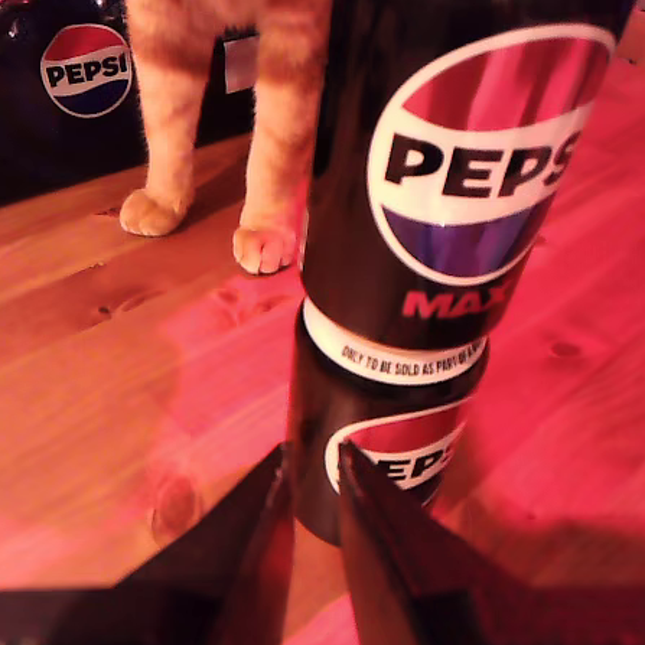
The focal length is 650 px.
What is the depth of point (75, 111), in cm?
41.6
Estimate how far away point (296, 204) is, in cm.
38.4
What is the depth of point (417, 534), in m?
0.092
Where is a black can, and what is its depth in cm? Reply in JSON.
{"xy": [466, 69], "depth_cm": 12.1}
